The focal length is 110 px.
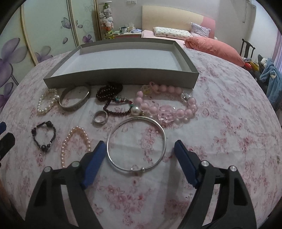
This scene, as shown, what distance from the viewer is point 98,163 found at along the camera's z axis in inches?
3.50

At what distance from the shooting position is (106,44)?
0.29 metres

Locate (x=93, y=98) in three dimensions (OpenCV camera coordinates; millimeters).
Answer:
(-79, -27, 167)

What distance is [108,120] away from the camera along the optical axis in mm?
143

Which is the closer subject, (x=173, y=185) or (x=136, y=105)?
(x=173, y=185)

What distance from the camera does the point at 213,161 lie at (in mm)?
105

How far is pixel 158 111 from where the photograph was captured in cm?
15.0

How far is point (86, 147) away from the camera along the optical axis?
0.12m

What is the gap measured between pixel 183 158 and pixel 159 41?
33.2cm

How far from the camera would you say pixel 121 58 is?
0.813ft

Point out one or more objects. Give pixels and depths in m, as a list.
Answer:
- tray (121,80): 0.175 m

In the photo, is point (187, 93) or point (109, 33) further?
point (109, 33)

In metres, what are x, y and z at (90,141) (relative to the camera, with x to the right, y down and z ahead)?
(-0.063, 0.034, 0.124)

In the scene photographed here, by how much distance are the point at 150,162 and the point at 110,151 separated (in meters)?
0.05

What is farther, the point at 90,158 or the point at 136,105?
the point at 136,105

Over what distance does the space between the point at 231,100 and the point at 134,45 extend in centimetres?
30.8

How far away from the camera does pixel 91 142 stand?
12.3cm

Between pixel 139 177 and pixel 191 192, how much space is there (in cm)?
6.2
